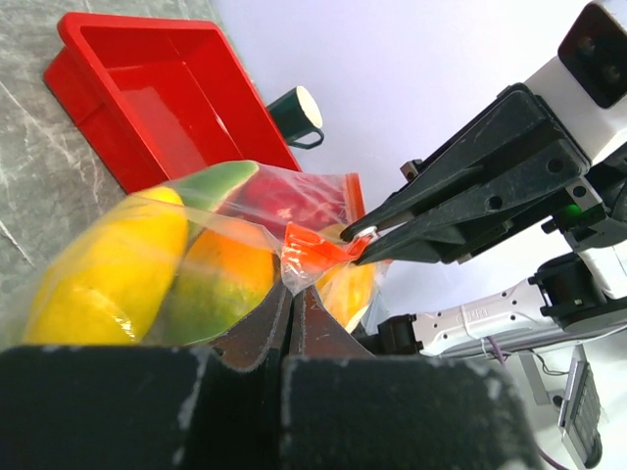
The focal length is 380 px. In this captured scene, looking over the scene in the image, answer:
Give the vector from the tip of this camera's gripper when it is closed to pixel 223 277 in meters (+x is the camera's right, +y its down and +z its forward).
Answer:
(-0.037, 0.002, 0.036)

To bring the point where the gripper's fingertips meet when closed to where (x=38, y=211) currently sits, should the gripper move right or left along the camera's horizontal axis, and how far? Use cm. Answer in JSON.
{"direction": "left", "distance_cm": 23.1}

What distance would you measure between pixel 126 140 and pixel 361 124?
55.5cm

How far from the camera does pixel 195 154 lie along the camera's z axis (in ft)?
1.771

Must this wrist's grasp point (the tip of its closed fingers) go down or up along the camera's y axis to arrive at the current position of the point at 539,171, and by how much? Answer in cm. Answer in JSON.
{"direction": "up", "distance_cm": 5.1}

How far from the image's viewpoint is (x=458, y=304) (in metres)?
0.938

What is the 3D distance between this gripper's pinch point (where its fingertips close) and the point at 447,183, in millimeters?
110

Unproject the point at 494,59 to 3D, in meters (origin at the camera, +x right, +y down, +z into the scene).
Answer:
(0.341, -0.334, 0.711)

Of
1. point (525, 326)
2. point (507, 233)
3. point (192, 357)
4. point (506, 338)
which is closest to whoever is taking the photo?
point (192, 357)

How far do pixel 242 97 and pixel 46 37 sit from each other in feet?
0.861

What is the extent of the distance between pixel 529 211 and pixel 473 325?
1.285ft

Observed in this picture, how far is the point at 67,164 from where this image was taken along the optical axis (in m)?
0.368

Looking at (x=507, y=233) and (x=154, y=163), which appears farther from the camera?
(x=154, y=163)

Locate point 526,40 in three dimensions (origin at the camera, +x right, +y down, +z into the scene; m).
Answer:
(0.388, -0.356, 0.685)

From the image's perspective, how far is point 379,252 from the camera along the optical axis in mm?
205

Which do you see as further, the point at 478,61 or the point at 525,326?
the point at 478,61

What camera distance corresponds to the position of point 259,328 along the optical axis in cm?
9.1

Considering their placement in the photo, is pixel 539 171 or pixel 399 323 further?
pixel 399 323

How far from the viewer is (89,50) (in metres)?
0.338

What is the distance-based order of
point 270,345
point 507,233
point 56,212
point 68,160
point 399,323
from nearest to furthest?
point 270,345 < point 507,233 < point 56,212 < point 68,160 < point 399,323

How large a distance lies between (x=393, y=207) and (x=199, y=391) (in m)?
0.181

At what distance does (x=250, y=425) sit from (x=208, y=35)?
0.610m

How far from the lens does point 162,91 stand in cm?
52.7

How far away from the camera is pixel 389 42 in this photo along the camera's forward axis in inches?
29.40

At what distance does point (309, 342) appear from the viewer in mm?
83

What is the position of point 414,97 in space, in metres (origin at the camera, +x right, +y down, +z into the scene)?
(0.208, -0.284, 0.774)

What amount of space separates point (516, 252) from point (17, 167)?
0.886 meters
